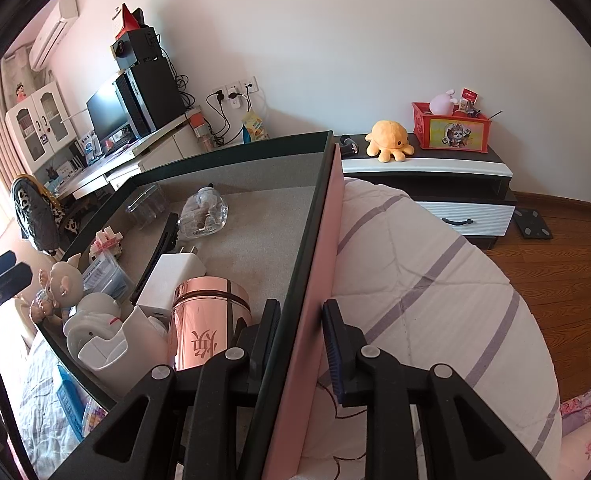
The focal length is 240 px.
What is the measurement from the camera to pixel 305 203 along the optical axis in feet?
0.720

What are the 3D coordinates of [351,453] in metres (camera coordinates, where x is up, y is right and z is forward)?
(-0.098, 0.026, 0.078)

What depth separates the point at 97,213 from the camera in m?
0.232

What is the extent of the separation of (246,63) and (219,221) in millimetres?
1144

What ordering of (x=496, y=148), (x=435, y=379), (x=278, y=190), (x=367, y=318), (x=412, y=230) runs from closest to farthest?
1. (x=435, y=379)
2. (x=367, y=318)
3. (x=412, y=230)
4. (x=278, y=190)
5. (x=496, y=148)

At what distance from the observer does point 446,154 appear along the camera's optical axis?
819 millimetres

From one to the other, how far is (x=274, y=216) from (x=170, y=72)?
1304 mm

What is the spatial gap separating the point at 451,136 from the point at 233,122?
42.32 inches

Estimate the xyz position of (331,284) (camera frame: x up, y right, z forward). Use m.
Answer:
(-0.027, 0.022, 0.146)

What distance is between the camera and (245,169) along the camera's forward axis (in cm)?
24.0

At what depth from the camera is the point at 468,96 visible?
77.6 cm

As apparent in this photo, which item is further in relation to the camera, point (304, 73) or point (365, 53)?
point (304, 73)

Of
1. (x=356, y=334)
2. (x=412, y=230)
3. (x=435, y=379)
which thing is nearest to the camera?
(x=435, y=379)

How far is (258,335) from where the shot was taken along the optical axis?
84mm

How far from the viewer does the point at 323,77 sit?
0.950 meters

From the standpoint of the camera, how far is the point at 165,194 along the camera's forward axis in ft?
0.925

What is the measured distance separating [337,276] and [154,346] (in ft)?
0.384

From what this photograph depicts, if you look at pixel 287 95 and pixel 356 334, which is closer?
pixel 356 334

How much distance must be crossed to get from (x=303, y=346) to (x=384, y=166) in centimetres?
88.2

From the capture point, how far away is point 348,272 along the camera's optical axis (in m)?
0.155

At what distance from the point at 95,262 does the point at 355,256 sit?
24.7 cm

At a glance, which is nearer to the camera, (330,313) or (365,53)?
(330,313)

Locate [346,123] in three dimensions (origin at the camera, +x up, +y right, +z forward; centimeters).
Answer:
(57.8, 24.8, 109.1)
